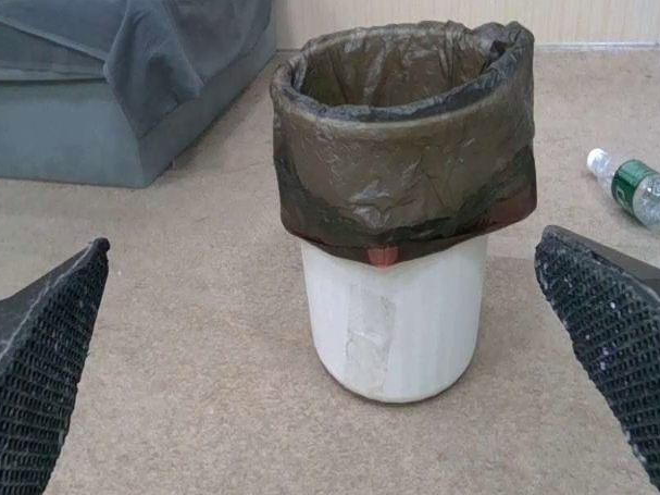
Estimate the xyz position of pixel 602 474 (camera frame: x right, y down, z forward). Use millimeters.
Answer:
(230, 144, 482)

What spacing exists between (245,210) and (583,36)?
103.6 centimetres

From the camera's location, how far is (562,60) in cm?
131.7

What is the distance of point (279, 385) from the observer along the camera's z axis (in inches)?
22.93

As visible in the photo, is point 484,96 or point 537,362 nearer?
point 484,96

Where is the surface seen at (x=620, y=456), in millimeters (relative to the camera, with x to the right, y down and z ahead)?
(252, 136, 497)

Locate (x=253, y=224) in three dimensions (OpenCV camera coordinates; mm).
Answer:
(-122, -27, 846)

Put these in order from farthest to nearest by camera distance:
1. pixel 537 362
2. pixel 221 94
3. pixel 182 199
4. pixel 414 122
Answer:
pixel 221 94 > pixel 182 199 > pixel 537 362 > pixel 414 122

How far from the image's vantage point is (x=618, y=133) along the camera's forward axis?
1008 millimetres

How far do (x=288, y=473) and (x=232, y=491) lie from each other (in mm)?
53

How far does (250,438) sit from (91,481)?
0.505ft

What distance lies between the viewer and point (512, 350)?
1.976 ft

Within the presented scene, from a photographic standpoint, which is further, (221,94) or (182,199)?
(221,94)

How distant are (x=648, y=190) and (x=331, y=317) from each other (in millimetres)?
496

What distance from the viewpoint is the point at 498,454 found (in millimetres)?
504

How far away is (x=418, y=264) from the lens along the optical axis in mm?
483

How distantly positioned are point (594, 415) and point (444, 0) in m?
1.127

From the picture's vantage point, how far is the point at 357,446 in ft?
1.701

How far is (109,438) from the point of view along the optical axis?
1.762 ft

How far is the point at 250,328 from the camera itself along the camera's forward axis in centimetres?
65.8

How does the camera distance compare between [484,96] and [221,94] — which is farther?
[221,94]

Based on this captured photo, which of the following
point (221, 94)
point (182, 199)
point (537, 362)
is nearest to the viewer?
point (537, 362)

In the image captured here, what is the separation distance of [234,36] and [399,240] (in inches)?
33.52
